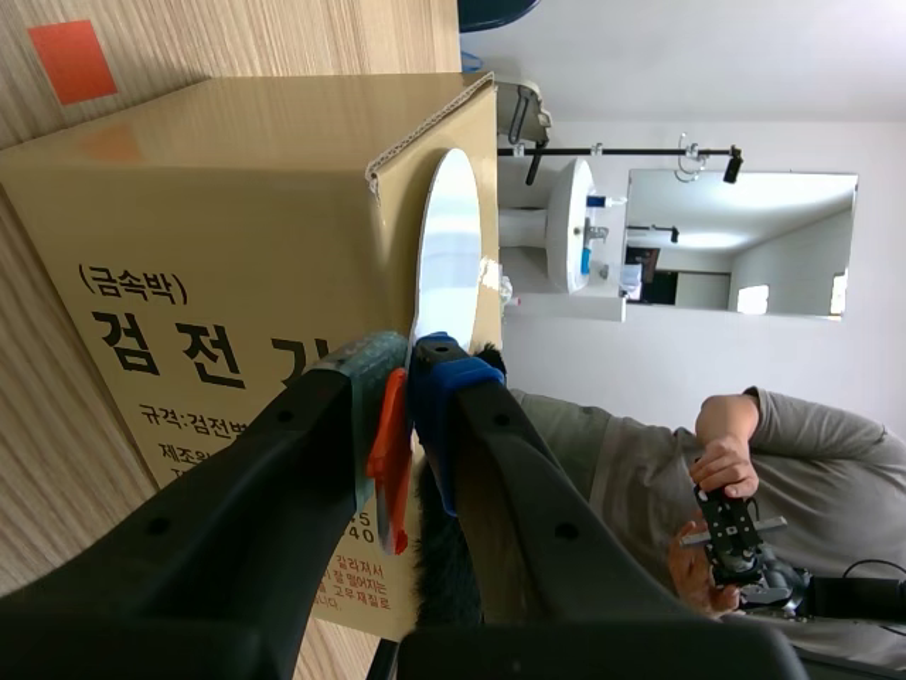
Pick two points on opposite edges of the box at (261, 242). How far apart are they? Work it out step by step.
Real size: about 13.4 cm
Endpoints: (74, 322), (495, 143)
Size in the image = sqrt((495 - 74)^2 + (322 - 143)^2) = 457 px
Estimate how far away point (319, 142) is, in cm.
12.3
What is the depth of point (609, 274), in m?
2.390
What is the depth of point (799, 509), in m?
0.842
